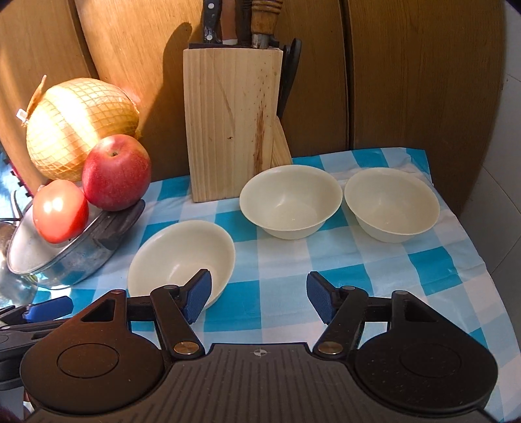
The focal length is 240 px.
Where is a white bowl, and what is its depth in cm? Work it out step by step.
Pixel: (290, 200)
Endpoints: (256, 175), (324, 221)
Apparent size = √((324 − 256)² + (221 − 175)²) = 82 px
Actual size ≈ 10.1 cm
Depth = focal length × actual size ÷ apparent size = 240 × 10.1 ÷ 82 = 29.6 cm
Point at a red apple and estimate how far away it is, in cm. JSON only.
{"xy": [116, 176], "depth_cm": 21.0}
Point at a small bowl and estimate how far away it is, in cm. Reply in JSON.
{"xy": [187, 247], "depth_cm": 25.8}
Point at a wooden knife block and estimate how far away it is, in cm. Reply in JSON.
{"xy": [236, 138], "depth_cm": 28.5}
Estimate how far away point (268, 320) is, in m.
0.211
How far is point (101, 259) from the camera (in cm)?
26.3
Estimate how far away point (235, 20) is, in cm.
22.2
